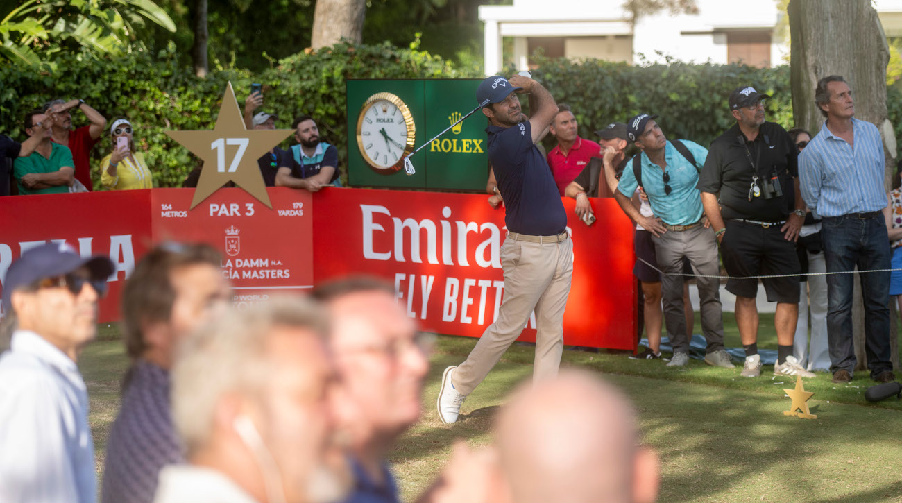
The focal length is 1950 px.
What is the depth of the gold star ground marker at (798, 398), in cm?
1243.7
